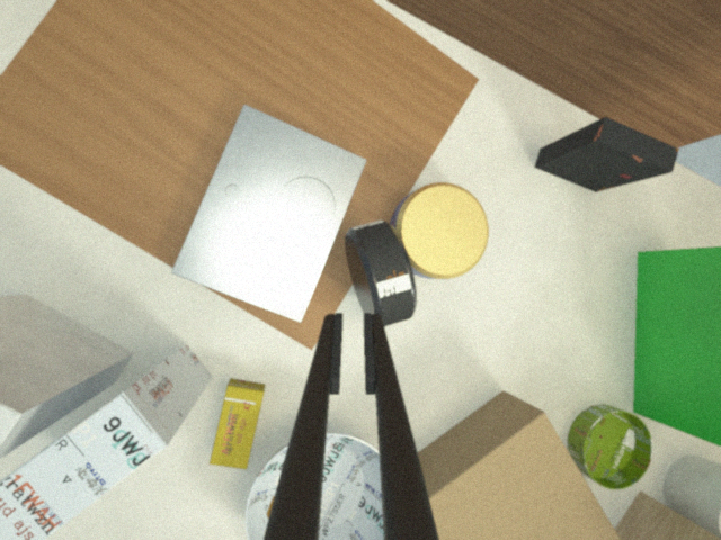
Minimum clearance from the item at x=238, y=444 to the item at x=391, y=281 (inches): 4
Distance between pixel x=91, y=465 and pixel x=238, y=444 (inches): 6
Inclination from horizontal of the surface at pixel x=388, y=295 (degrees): 20
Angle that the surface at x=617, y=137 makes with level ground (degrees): 0
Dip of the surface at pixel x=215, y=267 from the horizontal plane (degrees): 0
